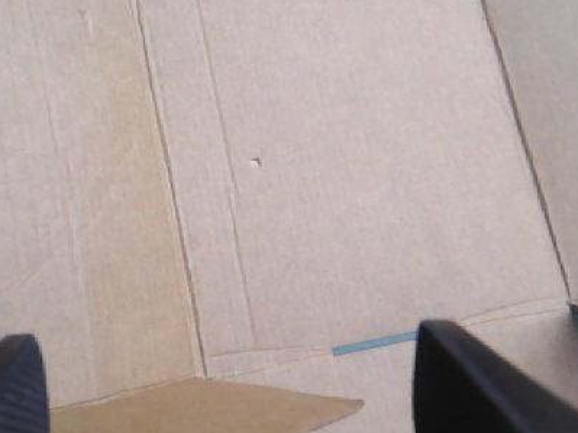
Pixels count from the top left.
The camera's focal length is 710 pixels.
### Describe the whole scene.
The view is filled with pale brown cardboard panels, marked by creases and seams, with a small mark on the surface. A thin coloured strip shows along a seam near the bottom, beside a pointed piece of darker cardboard. Two dark gripper fingers reach in from the lower edge.

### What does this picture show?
It shows a close view of flat, creased brown cardboard, with dark gripper fingers at the lower edge.

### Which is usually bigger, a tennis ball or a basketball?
A basketball

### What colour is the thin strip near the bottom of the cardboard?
Blue

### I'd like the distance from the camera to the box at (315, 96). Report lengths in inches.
13.8 in.

